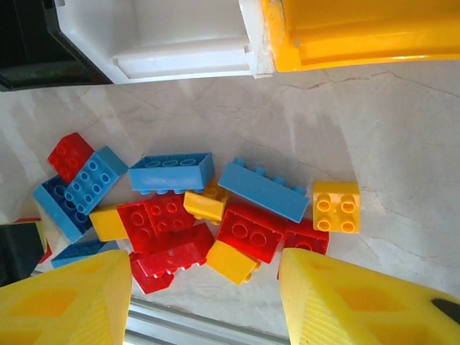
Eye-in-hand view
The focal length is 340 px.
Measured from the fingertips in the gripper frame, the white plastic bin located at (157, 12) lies 3.4 centimetres to the left, 4.7 centimetres up and 20.5 centimetres forward.
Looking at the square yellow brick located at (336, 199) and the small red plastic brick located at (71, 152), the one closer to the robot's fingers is the square yellow brick.
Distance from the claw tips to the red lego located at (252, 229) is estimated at 18.1 centimetres.
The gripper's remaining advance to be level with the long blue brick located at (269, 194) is 13.2 centimetres.
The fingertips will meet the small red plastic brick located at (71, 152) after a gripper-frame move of 11.9 centimetres to the left, 7.4 centimetres down and 20.4 centimetres forward.
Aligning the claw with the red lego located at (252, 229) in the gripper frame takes 4.0 centimetres to the right and 10.8 centimetres down.
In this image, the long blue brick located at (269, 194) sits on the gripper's right.
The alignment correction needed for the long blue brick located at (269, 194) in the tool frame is 4.9 centimetres to the right and 6.9 centimetres down.
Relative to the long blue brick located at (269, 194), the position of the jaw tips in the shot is lower.
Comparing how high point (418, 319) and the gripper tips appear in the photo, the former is lower.
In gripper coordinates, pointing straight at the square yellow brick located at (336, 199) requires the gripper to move down.
